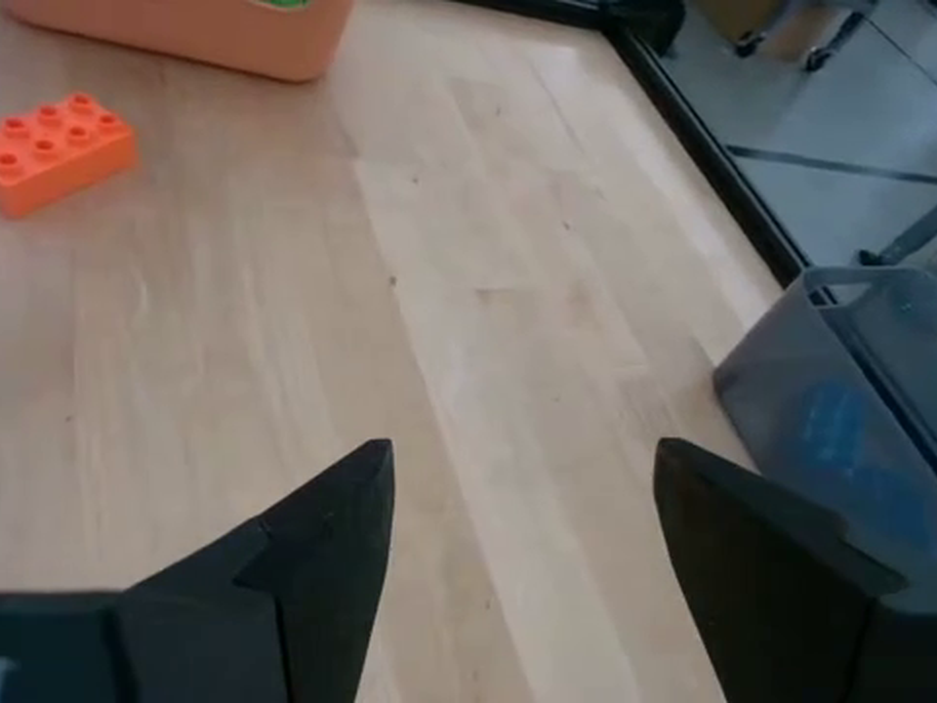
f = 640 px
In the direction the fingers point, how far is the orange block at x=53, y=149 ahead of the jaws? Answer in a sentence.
Ignoring sideways offset, the orange block at x=53, y=149 is ahead of the fingertips along the tool axis by 0.183 m.

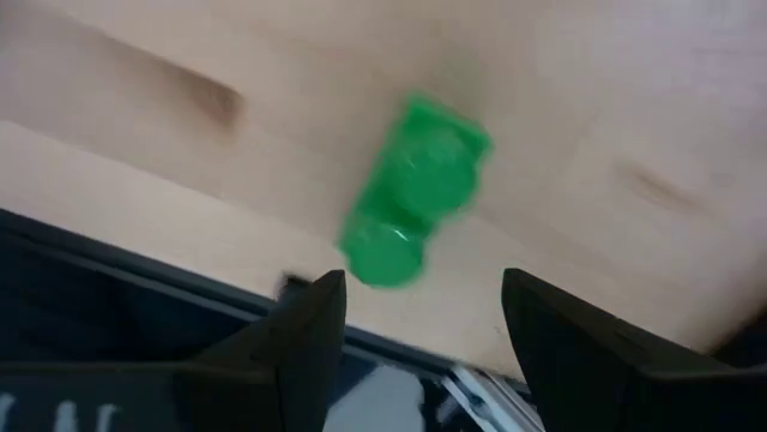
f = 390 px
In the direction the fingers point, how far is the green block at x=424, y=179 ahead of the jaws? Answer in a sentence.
Ignoring sideways offset, the green block at x=424, y=179 is ahead of the fingertips along the tool axis by 0.020 m.

